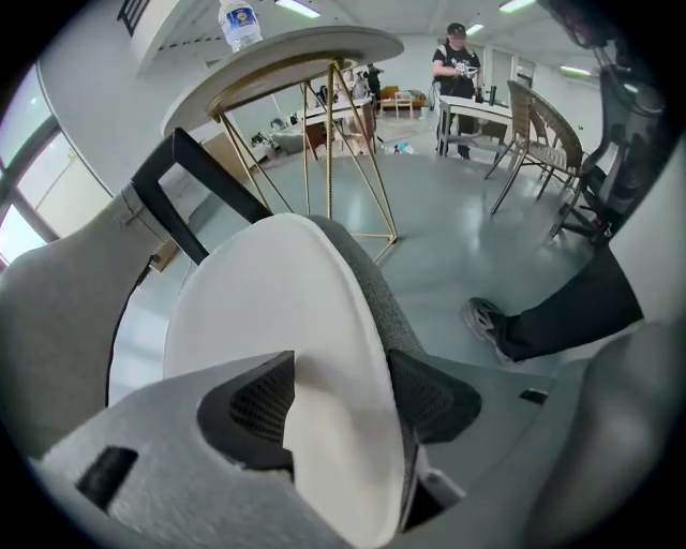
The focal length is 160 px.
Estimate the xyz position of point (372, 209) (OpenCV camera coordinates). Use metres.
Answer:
(0.168, -0.358, 0.858)

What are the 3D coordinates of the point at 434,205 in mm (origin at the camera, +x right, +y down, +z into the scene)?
(522, -388, 804)

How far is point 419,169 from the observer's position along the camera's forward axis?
3.393ft

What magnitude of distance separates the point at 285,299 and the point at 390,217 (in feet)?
1.84

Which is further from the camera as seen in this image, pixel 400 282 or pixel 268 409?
pixel 400 282

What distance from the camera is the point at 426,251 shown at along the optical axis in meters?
0.66

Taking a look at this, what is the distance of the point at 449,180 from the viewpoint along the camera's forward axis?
91.2 centimetres

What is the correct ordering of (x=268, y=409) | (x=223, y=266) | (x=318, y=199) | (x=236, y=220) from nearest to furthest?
(x=268, y=409)
(x=223, y=266)
(x=318, y=199)
(x=236, y=220)

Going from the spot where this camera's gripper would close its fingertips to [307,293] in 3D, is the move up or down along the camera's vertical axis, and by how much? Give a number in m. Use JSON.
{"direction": "up", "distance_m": 0.039}

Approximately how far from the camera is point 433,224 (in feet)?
2.40

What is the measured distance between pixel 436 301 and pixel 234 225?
4.961 feet

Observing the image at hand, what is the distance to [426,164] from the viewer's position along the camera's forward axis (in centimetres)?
107.0

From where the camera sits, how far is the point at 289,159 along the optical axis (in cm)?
250.6

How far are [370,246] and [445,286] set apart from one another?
36.4 cm

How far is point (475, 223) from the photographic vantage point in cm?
68.7

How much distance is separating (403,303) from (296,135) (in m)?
3.40

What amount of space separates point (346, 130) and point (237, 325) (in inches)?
73.21

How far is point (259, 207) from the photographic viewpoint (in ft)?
0.76

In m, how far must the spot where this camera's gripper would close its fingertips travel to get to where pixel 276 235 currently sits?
0.13

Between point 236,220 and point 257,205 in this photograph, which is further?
point 236,220

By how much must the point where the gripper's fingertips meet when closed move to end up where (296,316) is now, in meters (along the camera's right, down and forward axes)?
(-0.041, -0.022, 0.003)

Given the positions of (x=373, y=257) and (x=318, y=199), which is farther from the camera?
(x=318, y=199)

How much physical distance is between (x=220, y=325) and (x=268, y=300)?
0.06 metres

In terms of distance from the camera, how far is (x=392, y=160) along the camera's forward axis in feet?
3.88

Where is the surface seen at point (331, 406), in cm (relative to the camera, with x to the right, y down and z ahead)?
(-0.6, 8.2, 8.2)

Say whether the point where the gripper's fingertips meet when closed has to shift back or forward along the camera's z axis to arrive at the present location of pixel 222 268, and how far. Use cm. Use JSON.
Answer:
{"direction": "forward", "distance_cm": 4.4}

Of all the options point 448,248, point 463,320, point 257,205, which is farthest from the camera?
point 448,248
